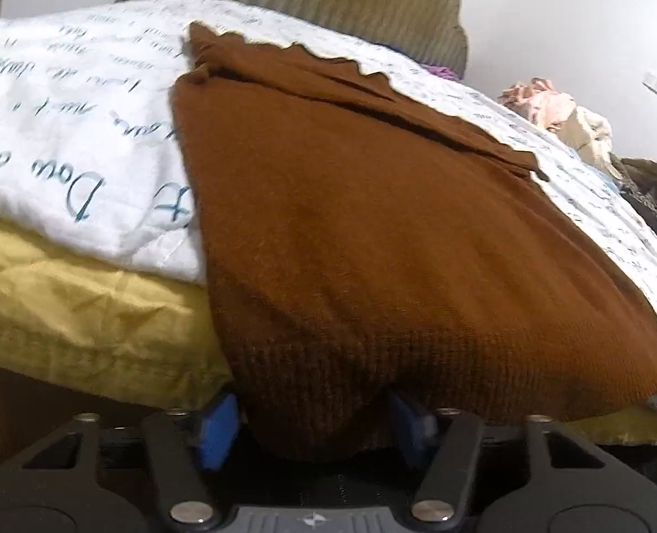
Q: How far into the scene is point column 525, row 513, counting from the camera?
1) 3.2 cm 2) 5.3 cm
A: 2
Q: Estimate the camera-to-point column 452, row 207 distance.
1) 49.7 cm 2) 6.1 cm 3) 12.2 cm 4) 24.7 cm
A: 4
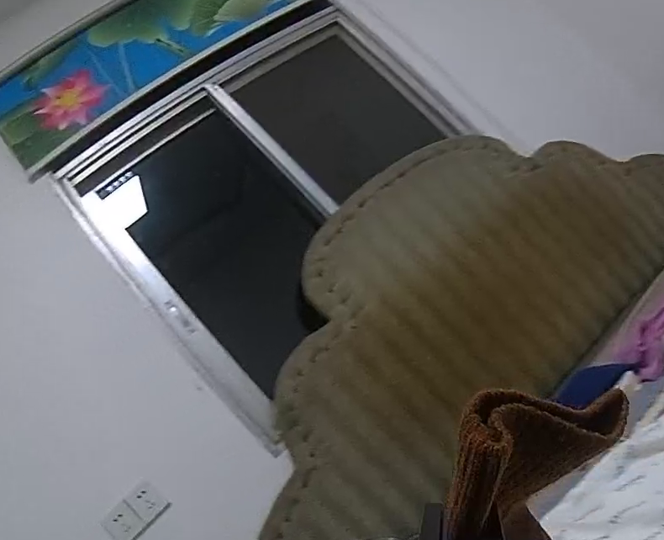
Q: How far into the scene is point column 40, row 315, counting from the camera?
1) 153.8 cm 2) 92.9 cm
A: 1
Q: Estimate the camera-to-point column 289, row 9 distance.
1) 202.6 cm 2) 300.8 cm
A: 1
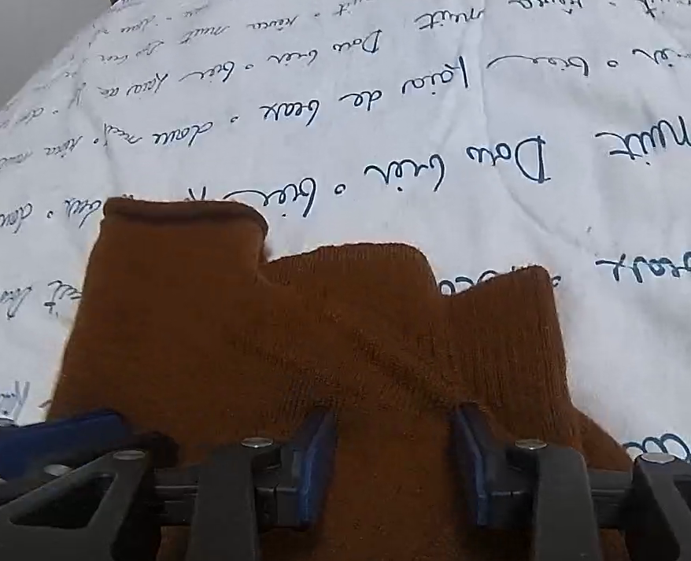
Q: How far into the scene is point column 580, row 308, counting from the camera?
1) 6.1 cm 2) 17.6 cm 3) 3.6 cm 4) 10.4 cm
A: 2
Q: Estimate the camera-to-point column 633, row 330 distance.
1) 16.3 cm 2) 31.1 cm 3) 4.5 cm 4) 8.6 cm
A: 1
